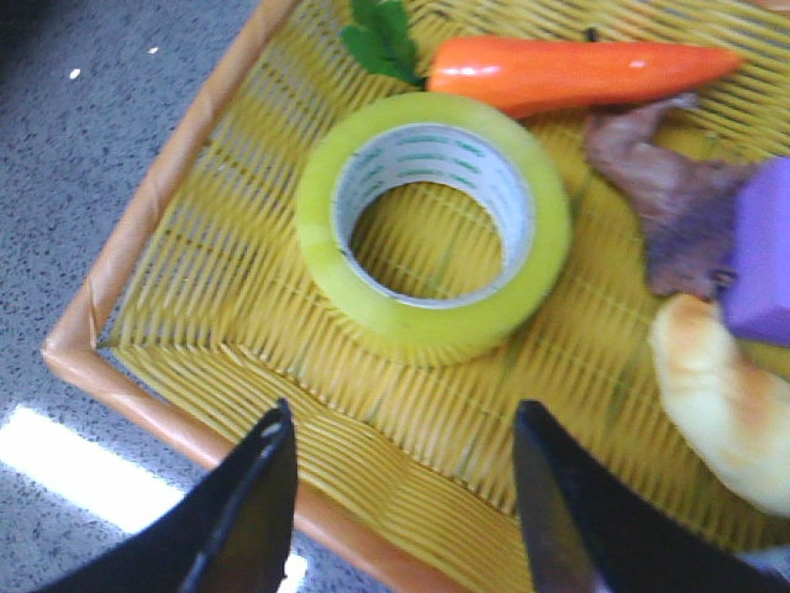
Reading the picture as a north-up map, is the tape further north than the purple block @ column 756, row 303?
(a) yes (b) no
(a) yes
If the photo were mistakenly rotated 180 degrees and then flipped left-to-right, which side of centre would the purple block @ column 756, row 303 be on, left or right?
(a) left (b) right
(b) right
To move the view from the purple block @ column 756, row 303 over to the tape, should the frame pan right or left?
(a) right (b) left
(b) left
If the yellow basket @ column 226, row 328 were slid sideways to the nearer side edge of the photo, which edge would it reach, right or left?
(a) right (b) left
(b) left
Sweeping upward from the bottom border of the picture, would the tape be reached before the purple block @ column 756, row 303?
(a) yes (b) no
(b) no
